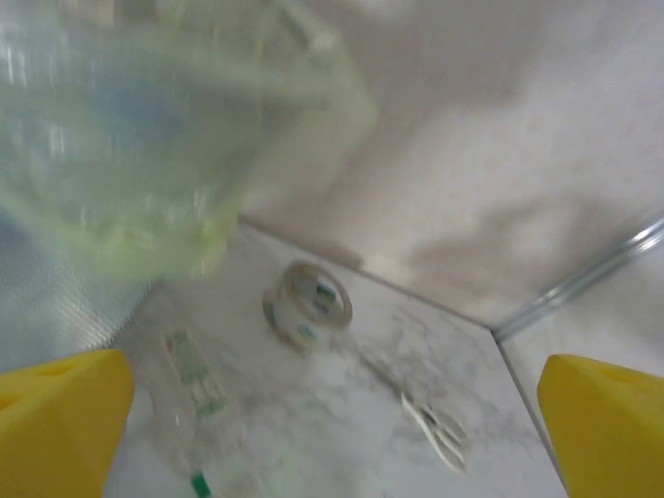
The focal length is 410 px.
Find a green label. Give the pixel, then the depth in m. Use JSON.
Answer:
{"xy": [192, 384], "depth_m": 0.304}

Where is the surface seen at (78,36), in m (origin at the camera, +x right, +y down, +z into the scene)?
(-0.064, -0.054, 0.102)

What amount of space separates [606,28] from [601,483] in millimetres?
530

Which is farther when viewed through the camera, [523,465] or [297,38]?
[523,465]

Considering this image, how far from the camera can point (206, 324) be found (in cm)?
42.1

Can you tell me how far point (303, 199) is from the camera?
562mm

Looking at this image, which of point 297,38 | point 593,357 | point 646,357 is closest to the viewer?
point 297,38

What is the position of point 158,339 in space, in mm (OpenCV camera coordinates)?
(-133, 71, 312)

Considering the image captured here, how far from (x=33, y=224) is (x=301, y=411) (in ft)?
1.114

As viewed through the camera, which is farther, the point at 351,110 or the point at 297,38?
the point at 297,38

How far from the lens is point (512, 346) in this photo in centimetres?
85.9

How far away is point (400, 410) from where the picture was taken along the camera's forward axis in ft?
1.712

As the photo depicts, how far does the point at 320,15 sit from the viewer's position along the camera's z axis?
39.8 centimetres

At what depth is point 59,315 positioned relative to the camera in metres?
0.221

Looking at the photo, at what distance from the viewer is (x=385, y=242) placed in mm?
645

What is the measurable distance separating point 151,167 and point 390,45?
1.179 feet

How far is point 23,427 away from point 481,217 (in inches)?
25.33

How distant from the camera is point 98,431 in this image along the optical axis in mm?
84
